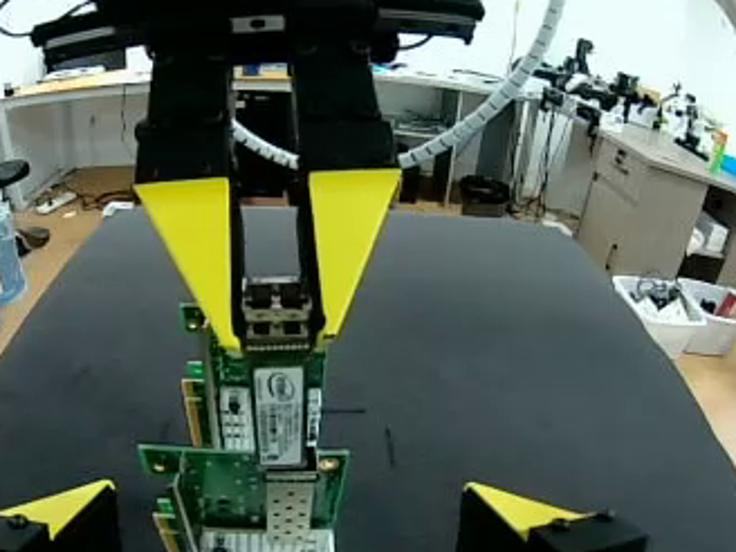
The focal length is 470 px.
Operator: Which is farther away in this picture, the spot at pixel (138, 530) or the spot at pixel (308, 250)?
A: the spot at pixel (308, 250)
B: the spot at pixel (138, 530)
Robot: B: the spot at pixel (138, 530)
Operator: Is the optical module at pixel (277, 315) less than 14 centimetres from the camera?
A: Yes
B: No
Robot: A: Yes
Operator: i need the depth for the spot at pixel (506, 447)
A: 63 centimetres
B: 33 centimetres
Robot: B: 33 centimetres
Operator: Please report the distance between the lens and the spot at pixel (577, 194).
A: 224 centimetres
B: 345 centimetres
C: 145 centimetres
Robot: A: 224 centimetres
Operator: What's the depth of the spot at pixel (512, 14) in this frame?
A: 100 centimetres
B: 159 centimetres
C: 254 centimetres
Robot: C: 254 centimetres
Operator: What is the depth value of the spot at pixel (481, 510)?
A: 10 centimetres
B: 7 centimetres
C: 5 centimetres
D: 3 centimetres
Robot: A: 10 centimetres
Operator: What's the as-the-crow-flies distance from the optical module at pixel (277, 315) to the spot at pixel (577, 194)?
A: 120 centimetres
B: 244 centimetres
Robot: B: 244 centimetres
